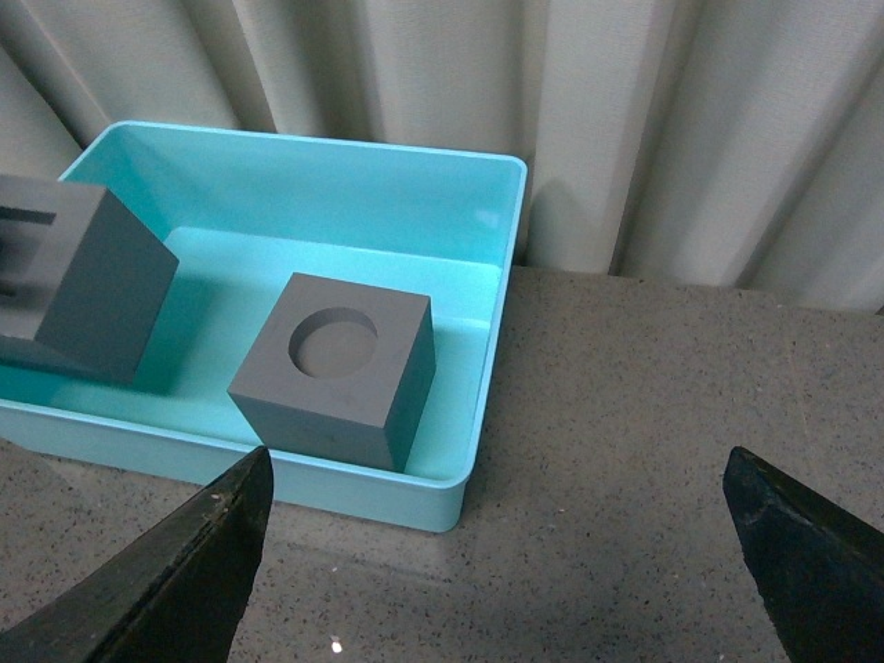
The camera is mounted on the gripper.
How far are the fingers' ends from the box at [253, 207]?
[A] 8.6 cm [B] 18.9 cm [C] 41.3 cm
C

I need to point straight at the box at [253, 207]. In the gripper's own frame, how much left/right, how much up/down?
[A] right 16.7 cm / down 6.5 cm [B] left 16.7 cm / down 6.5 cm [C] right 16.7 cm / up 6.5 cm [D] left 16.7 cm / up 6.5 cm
B

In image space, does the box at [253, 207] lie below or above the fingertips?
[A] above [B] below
A

